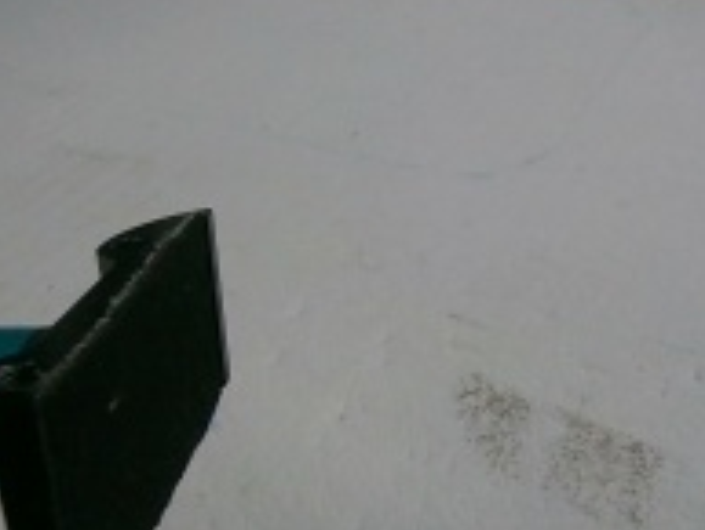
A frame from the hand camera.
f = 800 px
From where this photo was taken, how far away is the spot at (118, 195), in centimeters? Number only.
29.8
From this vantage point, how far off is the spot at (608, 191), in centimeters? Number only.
26.3
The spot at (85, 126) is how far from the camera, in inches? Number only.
13.7
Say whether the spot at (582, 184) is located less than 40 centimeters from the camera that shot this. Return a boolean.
true
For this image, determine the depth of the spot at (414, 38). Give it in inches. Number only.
15.1
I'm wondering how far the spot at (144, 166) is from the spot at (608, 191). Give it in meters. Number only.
0.175
